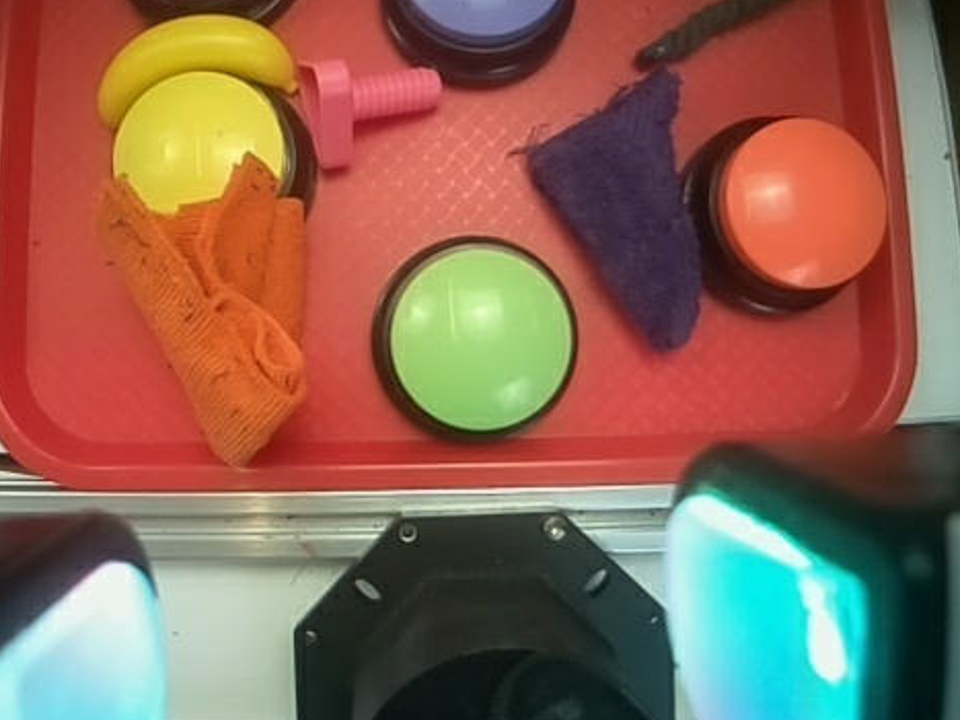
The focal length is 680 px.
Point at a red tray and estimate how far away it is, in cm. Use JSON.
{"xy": [414, 455], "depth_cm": 29.1}
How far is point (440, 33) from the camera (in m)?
0.285
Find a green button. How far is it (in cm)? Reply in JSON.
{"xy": [477, 338], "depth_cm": 26.7}
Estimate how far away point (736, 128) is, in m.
0.291
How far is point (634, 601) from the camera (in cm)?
27.4
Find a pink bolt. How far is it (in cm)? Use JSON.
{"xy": [362, 97], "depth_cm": 28.7}
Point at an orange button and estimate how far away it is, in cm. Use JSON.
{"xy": [798, 202], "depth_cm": 26.9}
